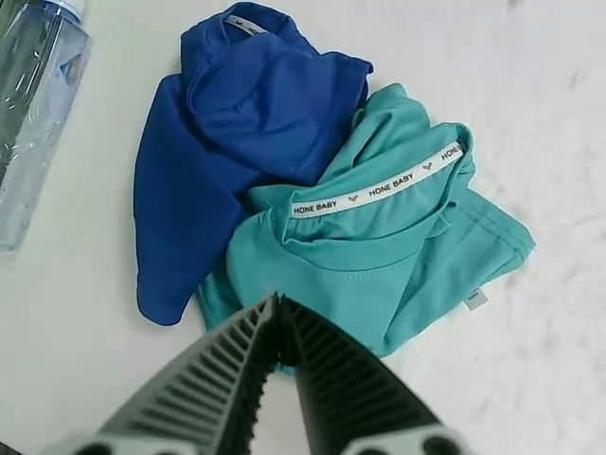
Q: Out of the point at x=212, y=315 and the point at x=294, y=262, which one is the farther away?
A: The point at x=212, y=315.
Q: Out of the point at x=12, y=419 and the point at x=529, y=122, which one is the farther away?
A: The point at x=12, y=419.
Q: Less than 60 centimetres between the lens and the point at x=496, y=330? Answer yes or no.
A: Yes.
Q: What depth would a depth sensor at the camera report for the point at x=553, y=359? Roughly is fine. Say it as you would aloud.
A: Twenty-seven centimetres.
